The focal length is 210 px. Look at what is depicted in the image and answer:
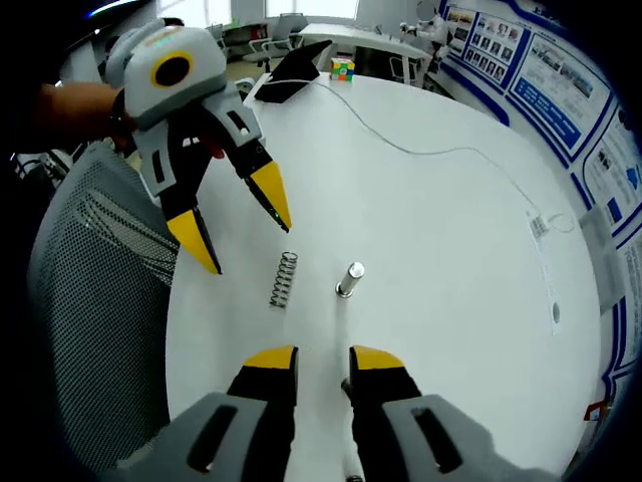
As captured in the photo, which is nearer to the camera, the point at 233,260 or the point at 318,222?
the point at 233,260

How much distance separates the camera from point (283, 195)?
136 millimetres

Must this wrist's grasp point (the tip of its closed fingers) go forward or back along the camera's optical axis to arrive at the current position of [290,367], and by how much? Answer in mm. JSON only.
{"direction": "back", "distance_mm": 43}

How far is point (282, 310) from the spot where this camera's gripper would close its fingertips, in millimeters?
74

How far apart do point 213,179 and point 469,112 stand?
29.19 inches

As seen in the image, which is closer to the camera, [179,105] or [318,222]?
[179,105]

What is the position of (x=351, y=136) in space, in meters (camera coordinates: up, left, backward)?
(0.180, -0.043, -0.306)

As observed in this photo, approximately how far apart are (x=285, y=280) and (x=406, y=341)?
13.2cm

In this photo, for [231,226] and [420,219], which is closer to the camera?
[231,226]

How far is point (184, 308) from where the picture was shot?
0.18m

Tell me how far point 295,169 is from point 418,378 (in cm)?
28.1

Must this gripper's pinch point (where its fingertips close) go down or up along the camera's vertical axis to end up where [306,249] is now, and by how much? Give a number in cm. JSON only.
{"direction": "up", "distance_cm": 6.0}

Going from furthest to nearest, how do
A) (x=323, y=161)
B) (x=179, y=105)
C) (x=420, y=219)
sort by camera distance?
(x=323, y=161), (x=420, y=219), (x=179, y=105)

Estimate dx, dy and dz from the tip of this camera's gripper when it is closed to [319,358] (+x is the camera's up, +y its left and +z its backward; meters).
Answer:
(-0.036, 0.009, -0.043)

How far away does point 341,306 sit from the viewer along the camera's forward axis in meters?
0.19

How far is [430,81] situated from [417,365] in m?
4.15

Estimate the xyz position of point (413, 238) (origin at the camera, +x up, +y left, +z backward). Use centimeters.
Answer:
(1.1, -10.2, -22.9)

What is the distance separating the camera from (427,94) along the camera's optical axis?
0.46 metres

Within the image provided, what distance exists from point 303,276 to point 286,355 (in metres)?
0.11

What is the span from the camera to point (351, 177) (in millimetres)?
263

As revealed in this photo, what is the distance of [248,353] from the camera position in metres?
0.17

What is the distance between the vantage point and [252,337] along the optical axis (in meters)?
0.17

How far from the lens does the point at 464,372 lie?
16.2 cm

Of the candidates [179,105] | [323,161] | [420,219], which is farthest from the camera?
[323,161]

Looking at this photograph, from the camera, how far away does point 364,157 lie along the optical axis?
283 mm

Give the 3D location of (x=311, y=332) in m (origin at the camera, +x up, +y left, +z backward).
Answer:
(-0.076, 0.012, -0.179)

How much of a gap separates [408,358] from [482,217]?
237 millimetres
